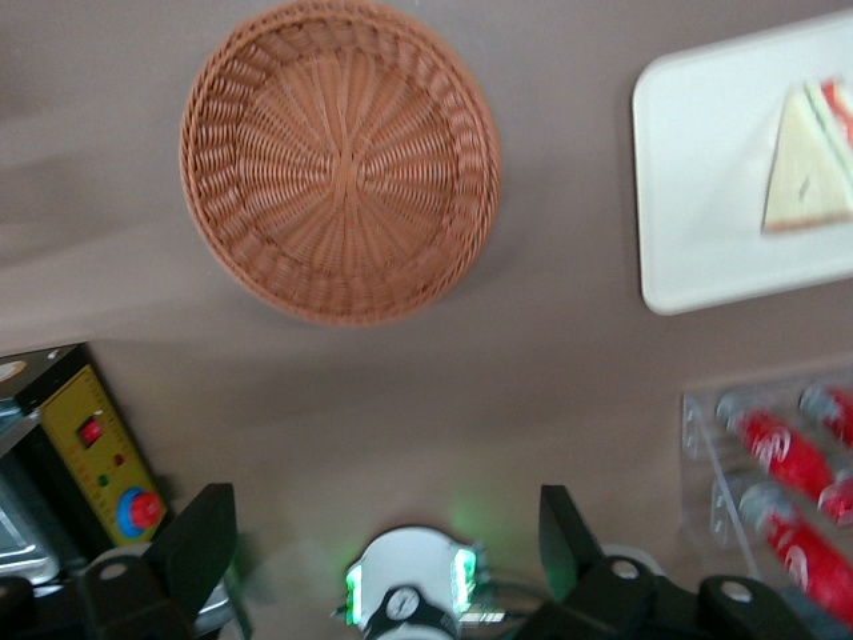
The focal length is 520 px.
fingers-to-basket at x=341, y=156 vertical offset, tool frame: up by 6.3 inches
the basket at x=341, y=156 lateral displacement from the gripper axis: left by 2.8 inches
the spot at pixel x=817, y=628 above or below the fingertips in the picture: below
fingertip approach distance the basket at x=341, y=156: 14.8 inches
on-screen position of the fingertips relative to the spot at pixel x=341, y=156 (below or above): below
